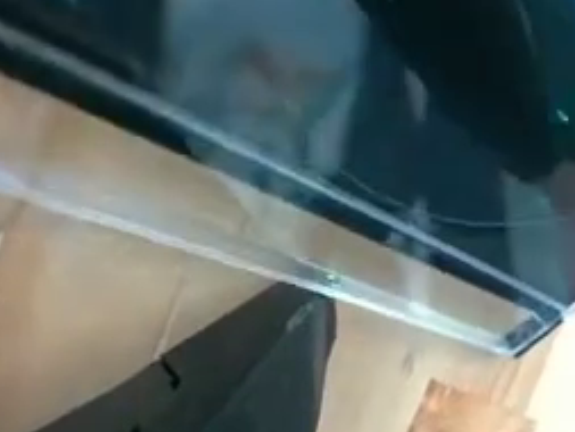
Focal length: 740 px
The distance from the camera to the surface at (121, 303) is 10.2 cm.
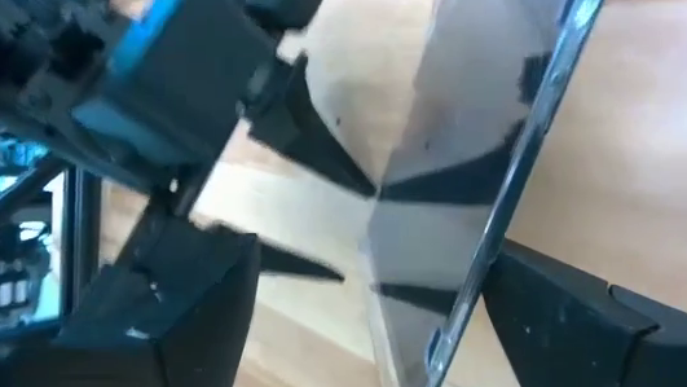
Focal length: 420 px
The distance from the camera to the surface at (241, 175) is 30.7 cm.
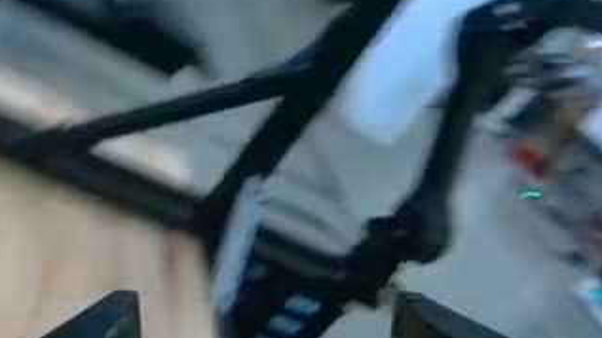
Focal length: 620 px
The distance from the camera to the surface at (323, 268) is 81.7 cm.
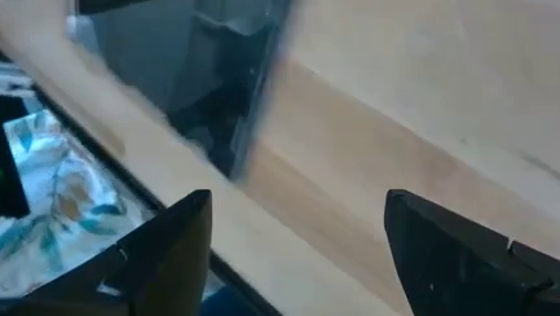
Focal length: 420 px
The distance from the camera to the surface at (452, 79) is 11.5 cm.
